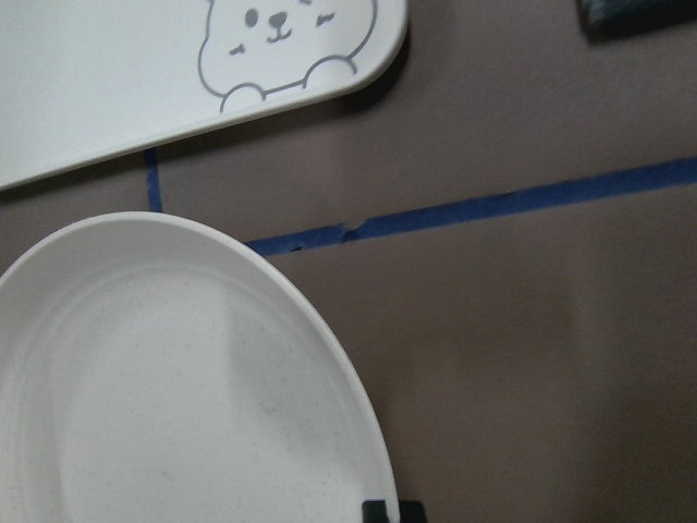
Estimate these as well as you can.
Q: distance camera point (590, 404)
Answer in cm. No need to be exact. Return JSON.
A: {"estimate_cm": 19}
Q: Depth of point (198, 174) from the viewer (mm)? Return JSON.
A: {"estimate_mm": 270}
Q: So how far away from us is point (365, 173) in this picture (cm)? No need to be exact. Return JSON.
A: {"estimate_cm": 23}
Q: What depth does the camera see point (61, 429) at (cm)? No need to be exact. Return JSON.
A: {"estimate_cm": 22}
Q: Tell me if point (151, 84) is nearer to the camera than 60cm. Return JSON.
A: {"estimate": true}
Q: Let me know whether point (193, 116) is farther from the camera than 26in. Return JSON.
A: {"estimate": false}
